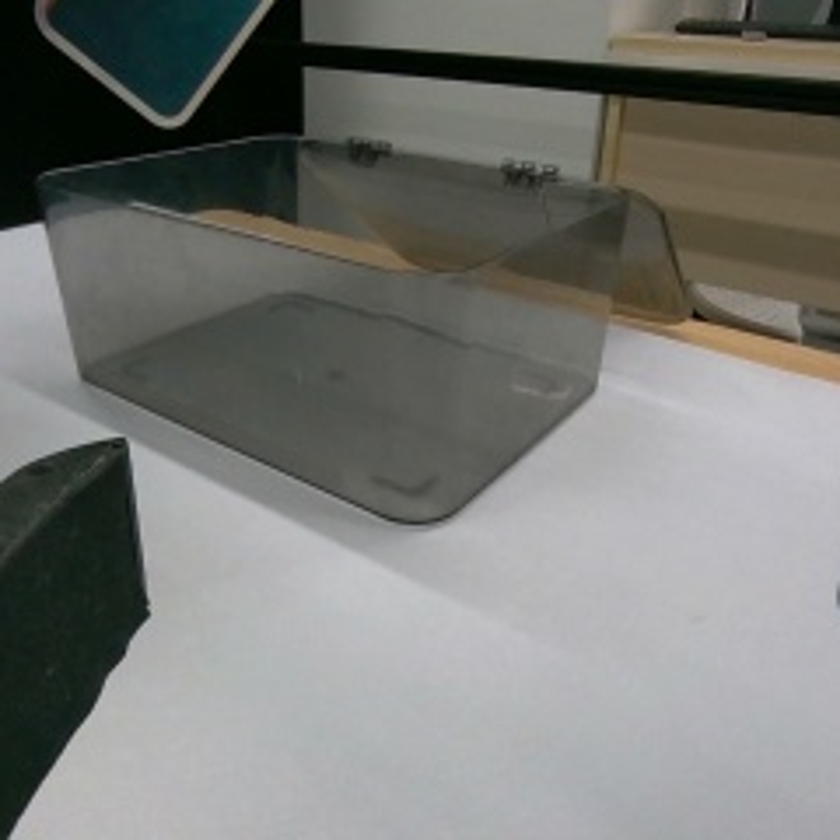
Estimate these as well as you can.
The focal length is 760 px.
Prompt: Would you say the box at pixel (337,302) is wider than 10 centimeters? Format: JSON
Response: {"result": true}

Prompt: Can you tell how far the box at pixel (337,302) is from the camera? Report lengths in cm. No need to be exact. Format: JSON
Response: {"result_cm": 25}

